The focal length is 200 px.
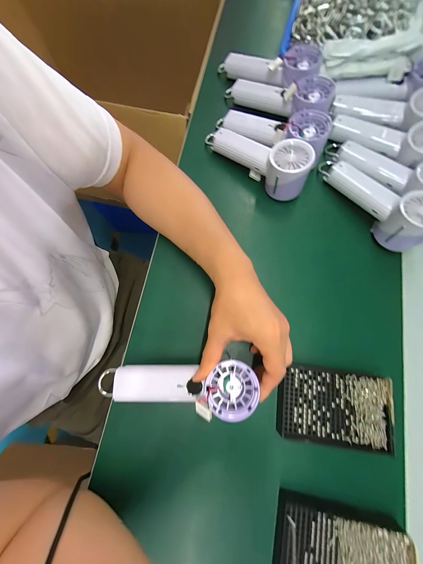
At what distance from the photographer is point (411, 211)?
274 millimetres

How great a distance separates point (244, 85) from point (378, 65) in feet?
0.764

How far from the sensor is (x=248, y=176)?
354mm

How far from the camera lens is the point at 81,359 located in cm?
32.9

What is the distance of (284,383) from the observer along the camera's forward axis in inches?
10.73

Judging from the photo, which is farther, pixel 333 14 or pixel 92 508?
pixel 333 14

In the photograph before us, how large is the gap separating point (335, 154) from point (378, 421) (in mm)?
408

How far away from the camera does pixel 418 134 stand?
1.008 ft

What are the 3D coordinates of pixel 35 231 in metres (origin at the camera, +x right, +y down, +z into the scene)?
(-0.190, -0.054, 0.218)

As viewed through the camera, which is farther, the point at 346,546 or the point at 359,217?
the point at 359,217

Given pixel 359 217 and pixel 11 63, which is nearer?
pixel 11 63

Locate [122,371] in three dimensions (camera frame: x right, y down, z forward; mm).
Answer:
(-114, 114, 256)

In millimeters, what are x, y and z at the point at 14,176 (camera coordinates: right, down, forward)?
(-184, -98, 188)

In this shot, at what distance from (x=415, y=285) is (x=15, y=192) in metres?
0.526

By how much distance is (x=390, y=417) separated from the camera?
0.836ft

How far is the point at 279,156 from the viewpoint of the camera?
30.7 centimetres

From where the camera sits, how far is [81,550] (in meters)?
0.184

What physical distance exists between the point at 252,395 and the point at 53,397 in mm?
310

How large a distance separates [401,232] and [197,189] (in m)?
0.291

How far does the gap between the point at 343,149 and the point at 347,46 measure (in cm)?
17.9

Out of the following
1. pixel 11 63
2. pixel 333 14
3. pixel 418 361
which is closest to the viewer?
pixel 11 63

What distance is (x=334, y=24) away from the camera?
1.278ft

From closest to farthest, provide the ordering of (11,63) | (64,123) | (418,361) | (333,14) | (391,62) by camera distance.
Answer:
1. (11,63)
2. (64,123)
3. (418,361)
4. (391,62)
5. (333,14)
